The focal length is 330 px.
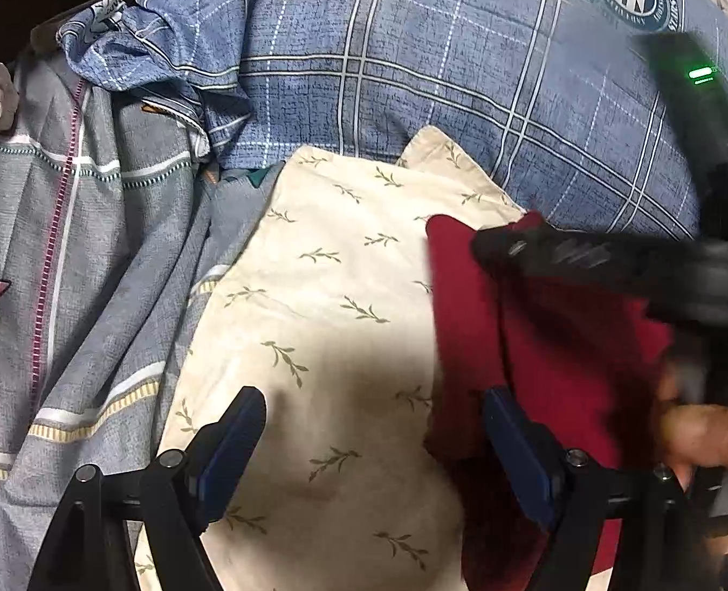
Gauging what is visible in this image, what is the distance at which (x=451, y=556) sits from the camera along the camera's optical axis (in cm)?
10.7

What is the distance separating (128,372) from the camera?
14.1cm

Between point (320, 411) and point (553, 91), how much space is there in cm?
30.3

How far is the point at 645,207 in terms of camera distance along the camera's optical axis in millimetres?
245

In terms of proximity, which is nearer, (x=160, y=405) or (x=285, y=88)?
(x=160, y=405)

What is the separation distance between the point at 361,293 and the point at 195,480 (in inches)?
5.01

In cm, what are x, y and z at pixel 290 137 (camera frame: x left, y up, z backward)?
(6.9, 14.8, -27.9)

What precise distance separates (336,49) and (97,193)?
21.3 centimetres

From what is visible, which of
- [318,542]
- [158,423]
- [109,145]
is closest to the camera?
[318,542]

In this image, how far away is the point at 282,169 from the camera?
0.812 ft

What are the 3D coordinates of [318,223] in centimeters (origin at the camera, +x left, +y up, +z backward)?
(3.1, 4.9, -22.0)

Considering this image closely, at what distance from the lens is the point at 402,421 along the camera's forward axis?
0.147m

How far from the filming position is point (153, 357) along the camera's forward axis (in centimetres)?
14.9

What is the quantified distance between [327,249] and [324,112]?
0.476 ft

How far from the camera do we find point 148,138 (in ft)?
0.668

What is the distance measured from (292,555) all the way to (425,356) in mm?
114

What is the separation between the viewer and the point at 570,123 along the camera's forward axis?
22.5 centimetres

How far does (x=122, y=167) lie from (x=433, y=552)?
1.012ft

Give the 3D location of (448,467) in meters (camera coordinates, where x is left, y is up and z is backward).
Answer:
(-0.039, -0.080, -0.135)

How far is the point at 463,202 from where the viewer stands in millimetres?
251

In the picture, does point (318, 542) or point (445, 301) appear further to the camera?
point (445, 301)

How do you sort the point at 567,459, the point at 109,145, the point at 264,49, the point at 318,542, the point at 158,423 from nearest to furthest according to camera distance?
the point at 567,459, the point at 318,542, the point at 158,423, the point at 109,145, the point at 264,49

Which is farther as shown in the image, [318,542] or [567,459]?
[318,542]
